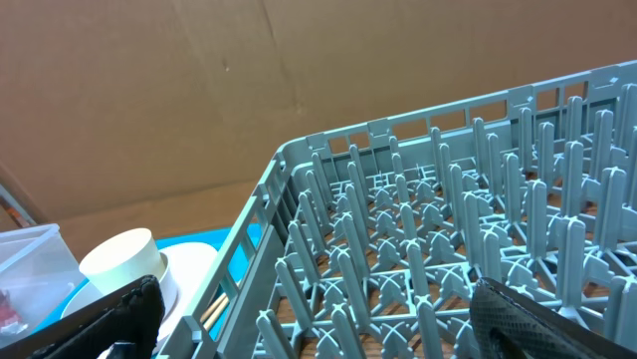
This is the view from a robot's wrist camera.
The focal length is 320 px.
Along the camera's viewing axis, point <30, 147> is 753 millimeters out.
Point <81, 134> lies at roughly 707 millimeters from the camera.
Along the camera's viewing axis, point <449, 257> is 318 millimeters out.
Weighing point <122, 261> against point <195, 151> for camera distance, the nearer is point <122, 261>.
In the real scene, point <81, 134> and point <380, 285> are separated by 732 millimeters, point to point.
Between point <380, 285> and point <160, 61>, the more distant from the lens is point <160, 61>.
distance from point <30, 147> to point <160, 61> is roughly 441 millimeters
